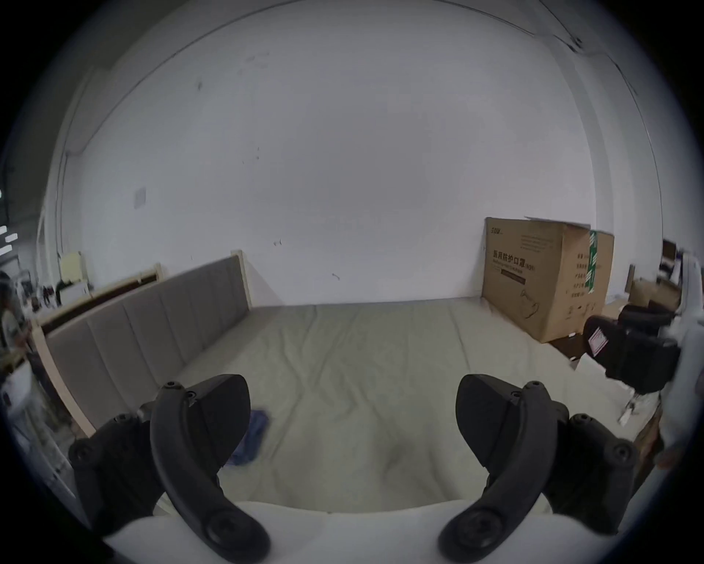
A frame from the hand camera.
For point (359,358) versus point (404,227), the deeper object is point (404,227).
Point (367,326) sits 94.2 centimeters from the camera.
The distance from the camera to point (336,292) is 123.7 centimeters.
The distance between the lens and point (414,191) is 105.5 centimeters.
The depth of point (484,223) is 107.7 centimeters.
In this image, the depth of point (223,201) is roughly 109.7 centimeters.
